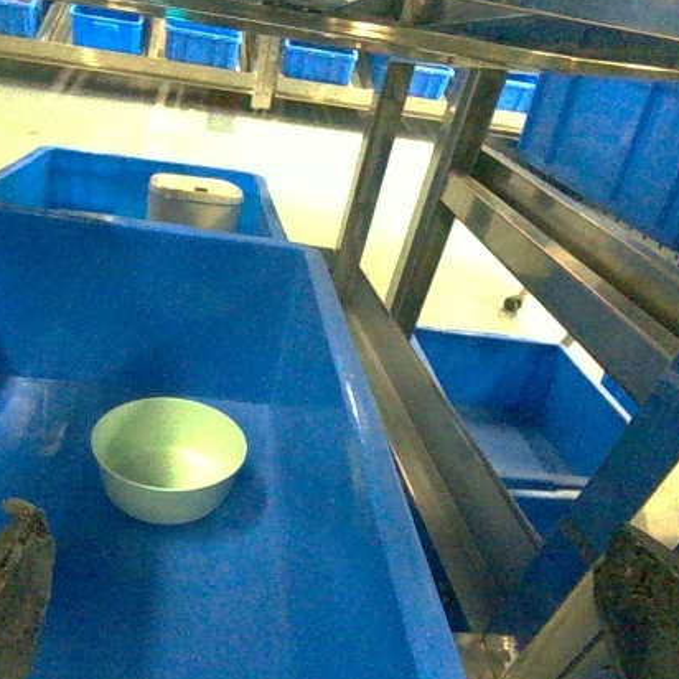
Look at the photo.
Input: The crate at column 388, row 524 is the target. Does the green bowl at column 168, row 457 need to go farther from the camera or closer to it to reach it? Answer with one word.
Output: Closer
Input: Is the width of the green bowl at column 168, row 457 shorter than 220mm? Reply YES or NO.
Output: YES
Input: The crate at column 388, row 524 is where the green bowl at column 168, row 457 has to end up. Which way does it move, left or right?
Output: Right
